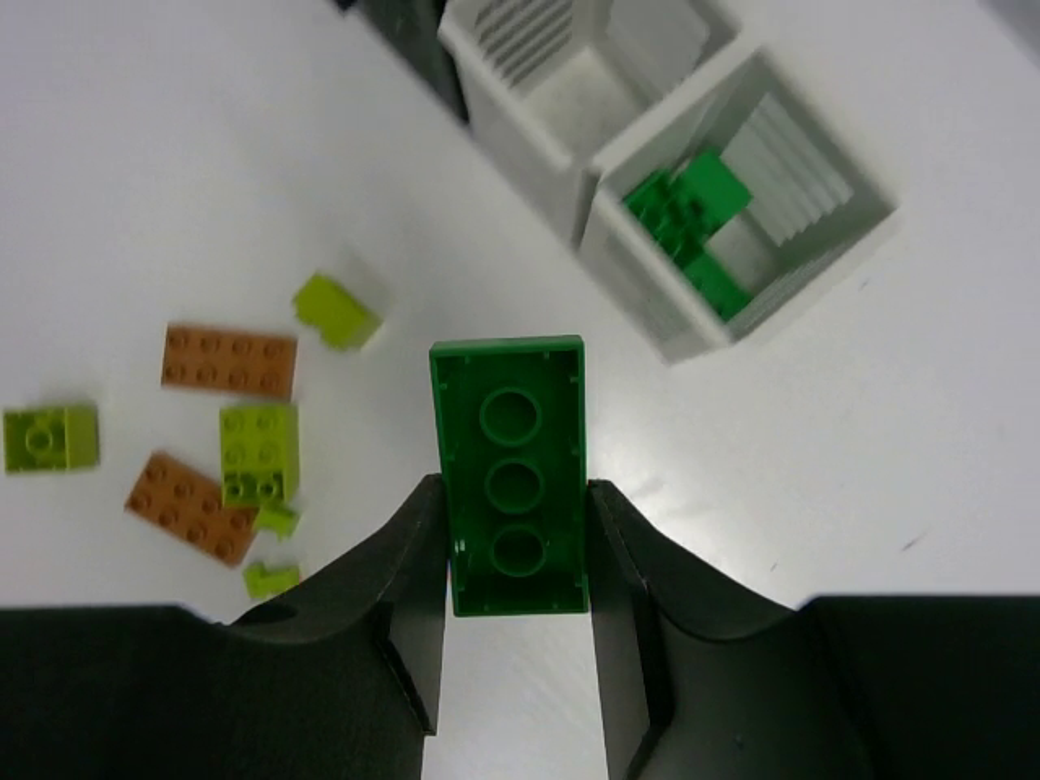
Query: How far should the jaws open to grab the green brick located at column 507, row 394?
Result: 30 mm
Query: Judging by the image, how wide do you think the orange brick located at column 179, row 499 is?
Result: 32 mm
Query: Which has the larger depth value, the orange brick located at column 179, row 499 or the white bin located at column 810, row 218?
Result: The orange brick
Query: Please estimate the real-world length of the orange brick located at column 179, row 499, taking its longest visible dimension.
Result: 64 mm
